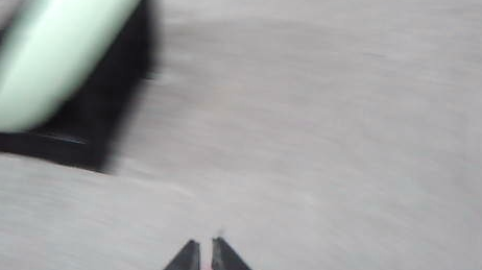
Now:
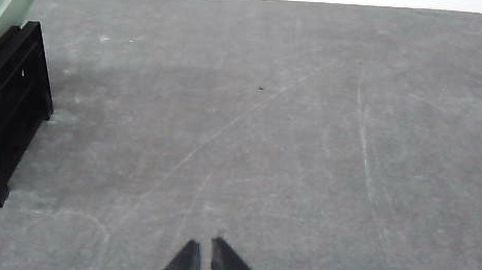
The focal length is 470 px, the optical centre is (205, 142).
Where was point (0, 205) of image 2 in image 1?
[108, 172]
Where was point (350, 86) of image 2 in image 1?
[478, 59]
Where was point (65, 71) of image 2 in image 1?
[173, 21]
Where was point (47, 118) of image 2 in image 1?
[155, 78]
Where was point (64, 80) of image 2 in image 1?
[172, 32]
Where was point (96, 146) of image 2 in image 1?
[197, 114]
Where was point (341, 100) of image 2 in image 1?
[466, 78]
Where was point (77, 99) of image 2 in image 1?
[185, 56]
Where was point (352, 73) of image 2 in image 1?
out of view
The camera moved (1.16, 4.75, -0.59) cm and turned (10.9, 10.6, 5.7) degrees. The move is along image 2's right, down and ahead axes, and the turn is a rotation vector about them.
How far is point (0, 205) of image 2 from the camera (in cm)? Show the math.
Match in image 1: (108, 172)
Lens distortion: small
With the camera's turn undone = (108, 172) rotated by (-10.9, -10.6, -5.7) degrees = (16, 284)
Disparity in y = 284 - 205 = 79 px
Pixels from centre = 284 - 142 = 142 px
Depth = (focal length · move down - pixels from centre · move ahead) / disparity = (470 · 4.75 - 142 · (-0.59)) / 79 = (2232.5 - (-83.78)) / 79 = 2316.28 / 79 = 29.3 cm
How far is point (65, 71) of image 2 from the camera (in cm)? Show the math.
Match in image 1: (173, 21)
Lens distortion: small
With the camera's turn undone = (173, 21) rotated by (-10.9, -10.6, -5.7) degrees = (78, 119)
Disparity in y = 119 - 71 = 48 px
Pixels from centre = 119 - 142 = -23 px
Depth = (focal length · move down - pixels from centre · move ahead) / disparity = (470 · 4.75 - (-23) · (-0.59)) / 48 = (2232.5 - 13.57) / 48 = 2218.93 / 48 = 46.2 cm
